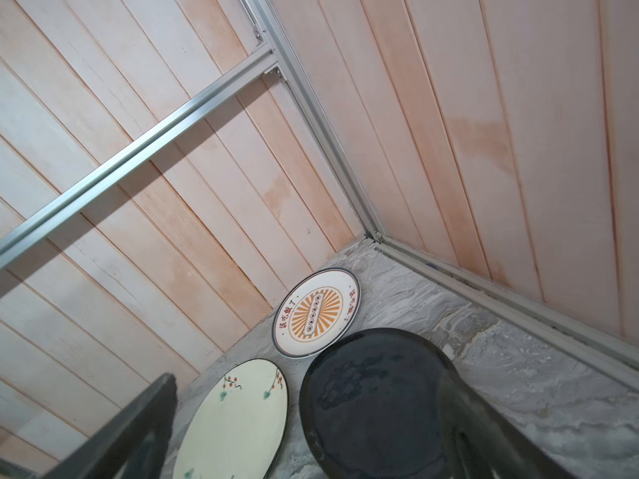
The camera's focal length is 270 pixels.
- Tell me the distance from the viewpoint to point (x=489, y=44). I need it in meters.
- Approximately 0.220 metres
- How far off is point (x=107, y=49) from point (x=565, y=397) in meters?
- Approximately 0.687 metres
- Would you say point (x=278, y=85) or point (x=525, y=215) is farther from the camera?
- Point (x=278, y=85)
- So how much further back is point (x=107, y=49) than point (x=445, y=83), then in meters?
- Approximately 0.121 metres
